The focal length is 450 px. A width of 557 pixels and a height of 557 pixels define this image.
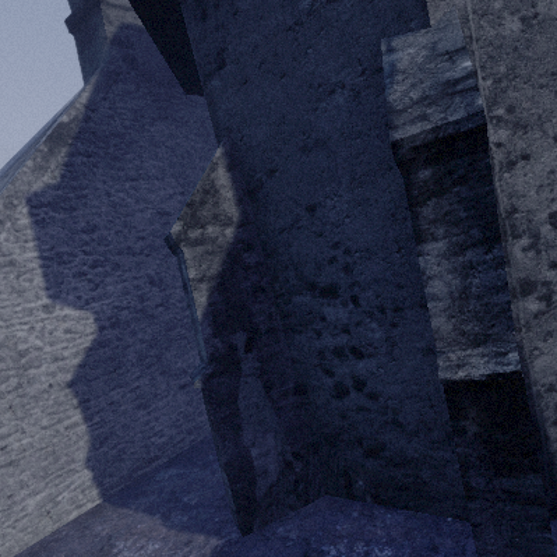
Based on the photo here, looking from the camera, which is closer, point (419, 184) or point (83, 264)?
point (419, 184)

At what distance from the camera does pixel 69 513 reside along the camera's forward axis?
7509 mm

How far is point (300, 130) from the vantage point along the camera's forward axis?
5.33 m

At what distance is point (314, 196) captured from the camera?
17.6 ft

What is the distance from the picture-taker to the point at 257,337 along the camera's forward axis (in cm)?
592

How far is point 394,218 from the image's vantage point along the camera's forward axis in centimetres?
475

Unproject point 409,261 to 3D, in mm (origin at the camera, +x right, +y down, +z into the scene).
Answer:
(1397, -155, 4713)

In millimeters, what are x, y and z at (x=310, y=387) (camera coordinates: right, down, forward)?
(448, 1506, 5940)

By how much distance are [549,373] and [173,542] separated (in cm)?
532

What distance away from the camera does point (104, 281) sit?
8961 mm

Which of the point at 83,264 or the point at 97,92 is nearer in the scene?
the point at 83,264

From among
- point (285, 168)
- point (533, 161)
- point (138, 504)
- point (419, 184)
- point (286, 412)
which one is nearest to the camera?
point (419, 184)

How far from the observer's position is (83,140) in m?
9.31

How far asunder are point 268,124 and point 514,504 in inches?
186

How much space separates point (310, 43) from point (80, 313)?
20.0ft

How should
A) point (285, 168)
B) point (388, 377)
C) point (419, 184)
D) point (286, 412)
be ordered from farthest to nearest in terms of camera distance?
point (286, 412) → point (285, 168) → point (388, 377) → point (419, 184)

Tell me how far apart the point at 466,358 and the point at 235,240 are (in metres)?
3.40

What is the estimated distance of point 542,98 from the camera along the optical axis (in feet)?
14.4

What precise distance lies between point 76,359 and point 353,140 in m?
6.28

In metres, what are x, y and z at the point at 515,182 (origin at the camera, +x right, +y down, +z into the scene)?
(2.30, -0.91, 4.35)

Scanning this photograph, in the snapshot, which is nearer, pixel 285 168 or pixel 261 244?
pixel 285 168

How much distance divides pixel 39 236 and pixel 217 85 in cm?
439

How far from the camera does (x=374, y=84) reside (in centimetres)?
467
